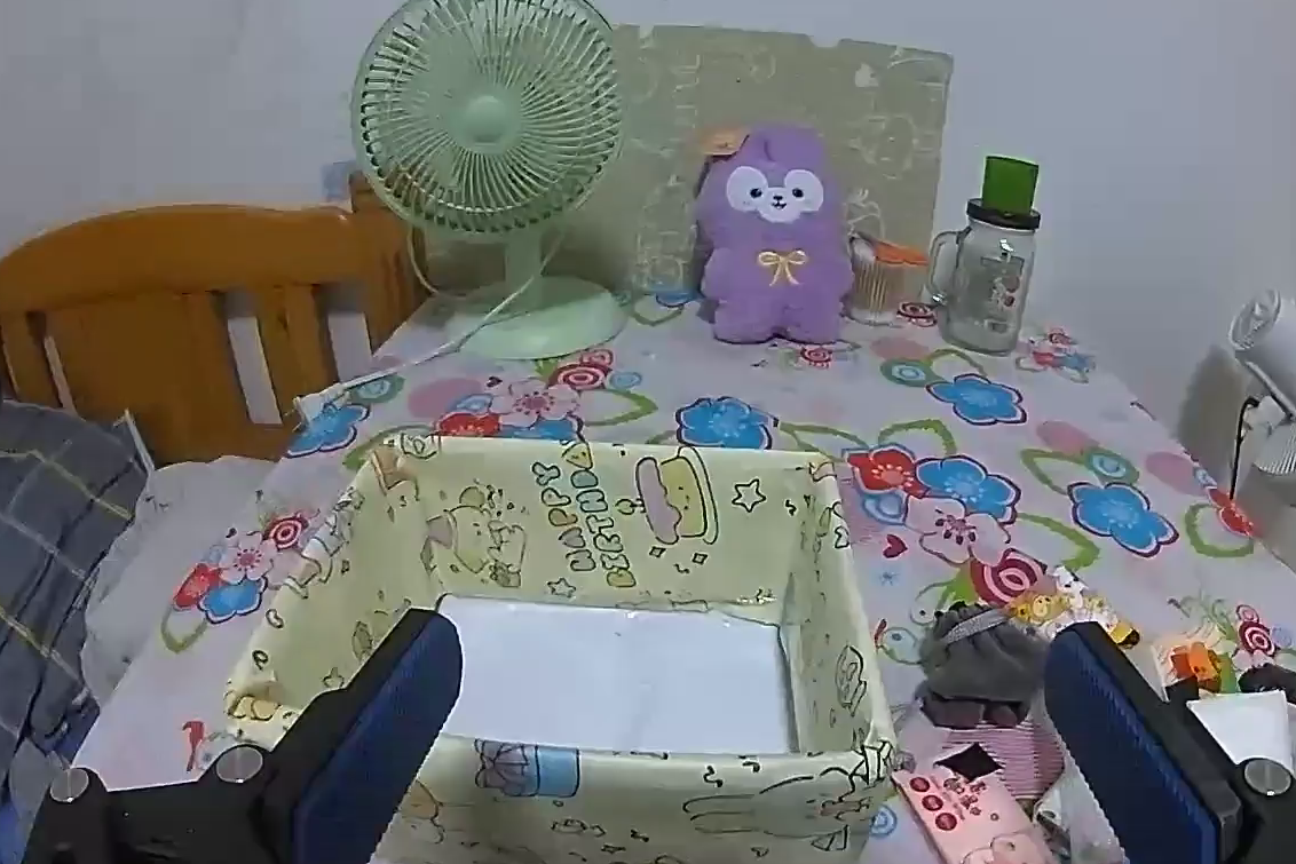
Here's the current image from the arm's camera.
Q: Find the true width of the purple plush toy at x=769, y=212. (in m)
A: 0.131 meters.
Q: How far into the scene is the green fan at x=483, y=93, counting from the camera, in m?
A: 0.443 meters.
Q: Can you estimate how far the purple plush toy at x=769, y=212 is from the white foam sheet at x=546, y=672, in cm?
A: 46.8 centimeters.
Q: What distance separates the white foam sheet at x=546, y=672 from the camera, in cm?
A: 29.1 centimeters.
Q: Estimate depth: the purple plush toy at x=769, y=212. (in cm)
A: 63.1 centimeters.
